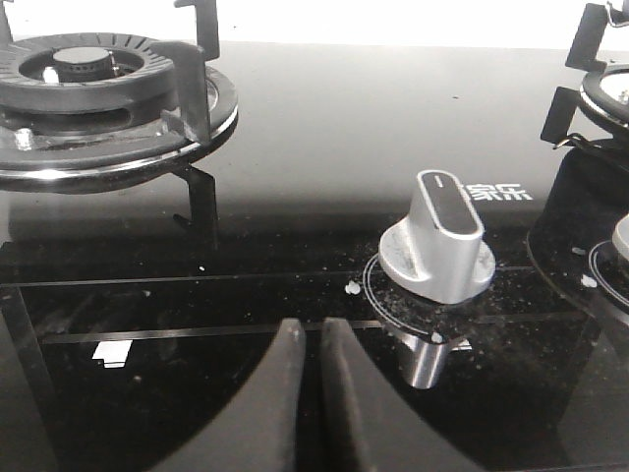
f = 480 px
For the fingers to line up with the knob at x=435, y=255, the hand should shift 1.7 inches right.
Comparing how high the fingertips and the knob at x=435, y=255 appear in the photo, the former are lower.
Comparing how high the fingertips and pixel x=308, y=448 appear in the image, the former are higher.
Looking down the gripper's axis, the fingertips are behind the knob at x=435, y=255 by 2.0 inches.
